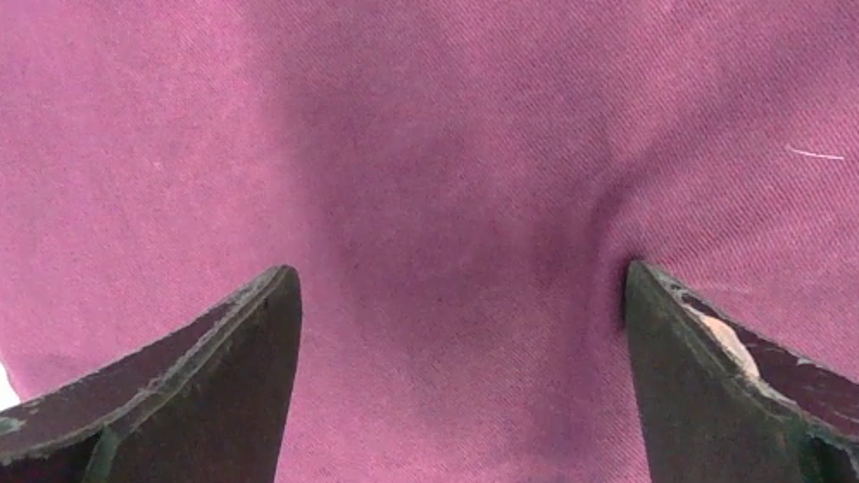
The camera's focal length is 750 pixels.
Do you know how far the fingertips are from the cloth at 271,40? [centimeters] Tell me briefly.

Straight-line range from the fingertips to the cloth at 271,40: 6.0 centimeters.

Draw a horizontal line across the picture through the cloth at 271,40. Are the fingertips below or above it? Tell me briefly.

In the picture, the fingertips are below the cloth at 271,40.

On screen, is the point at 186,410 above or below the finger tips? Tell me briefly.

In the picture, the point at 186,410 is below the finger tips.

